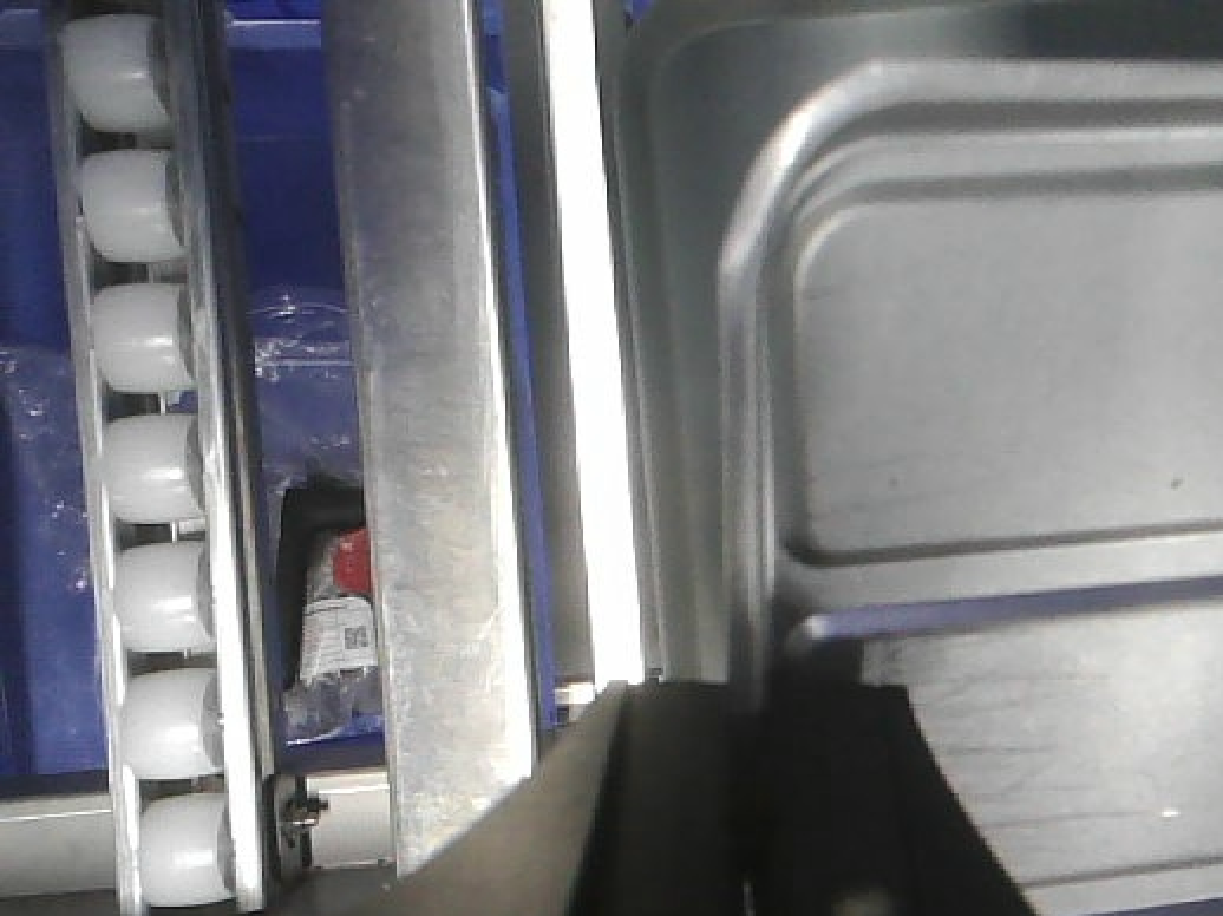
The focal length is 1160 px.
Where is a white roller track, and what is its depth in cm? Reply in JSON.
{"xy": [142, 473], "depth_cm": 32.7}
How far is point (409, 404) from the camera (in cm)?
28.6
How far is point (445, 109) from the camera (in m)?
0.290
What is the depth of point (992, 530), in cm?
12.3
